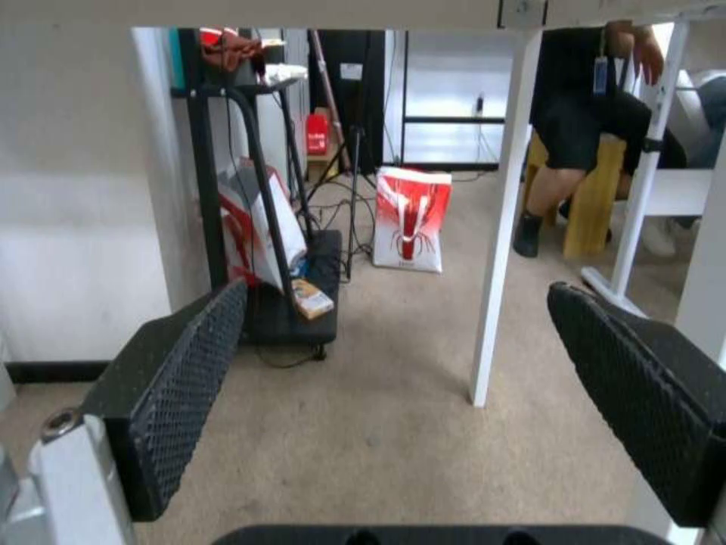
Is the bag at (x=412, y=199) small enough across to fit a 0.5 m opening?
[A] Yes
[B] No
[A]
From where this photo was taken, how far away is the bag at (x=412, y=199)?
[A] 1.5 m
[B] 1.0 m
[A]
